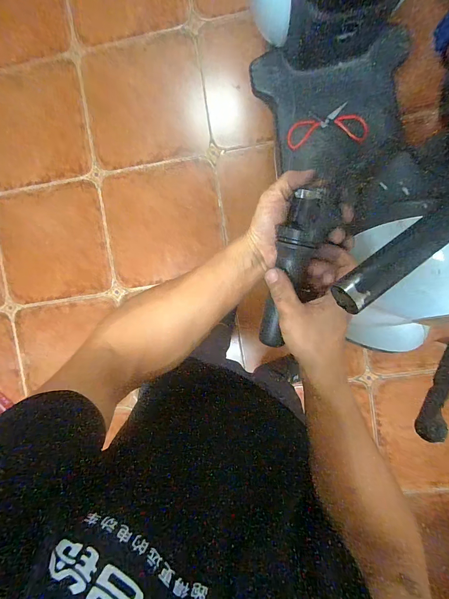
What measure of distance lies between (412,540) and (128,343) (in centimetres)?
33.1

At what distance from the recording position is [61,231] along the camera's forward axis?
4.292 ft

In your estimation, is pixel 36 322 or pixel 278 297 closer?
pixel 278 297

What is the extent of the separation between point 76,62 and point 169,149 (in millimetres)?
511

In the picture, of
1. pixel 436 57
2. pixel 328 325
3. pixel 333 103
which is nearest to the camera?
pixel 328 325

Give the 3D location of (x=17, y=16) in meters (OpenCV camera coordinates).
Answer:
(-0.837, -1.144, 1.266)

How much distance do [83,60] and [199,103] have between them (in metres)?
0.503

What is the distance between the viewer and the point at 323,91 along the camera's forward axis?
0.857 m

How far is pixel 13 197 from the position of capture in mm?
1284

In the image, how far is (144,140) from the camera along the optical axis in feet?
4.090

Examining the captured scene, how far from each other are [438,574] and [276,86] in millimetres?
2013

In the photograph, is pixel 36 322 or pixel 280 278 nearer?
pixel 280 278

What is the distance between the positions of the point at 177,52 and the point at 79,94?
1.394 ft

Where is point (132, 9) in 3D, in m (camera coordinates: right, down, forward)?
(-0.352, -1.104, 1.192)

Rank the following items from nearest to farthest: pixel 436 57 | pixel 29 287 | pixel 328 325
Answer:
pixel 328 325 < pixel 436 57 < pixel 29 287

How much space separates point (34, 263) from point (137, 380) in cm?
127.3

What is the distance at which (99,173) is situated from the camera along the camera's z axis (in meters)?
1.258

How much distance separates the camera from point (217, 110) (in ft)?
3.949

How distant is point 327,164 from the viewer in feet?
2.788

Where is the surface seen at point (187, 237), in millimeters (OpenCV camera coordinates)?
(-146, -246, 1246)

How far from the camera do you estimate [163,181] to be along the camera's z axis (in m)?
1.247

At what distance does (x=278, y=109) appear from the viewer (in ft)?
2.911

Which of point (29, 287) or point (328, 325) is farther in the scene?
point (29, 287)
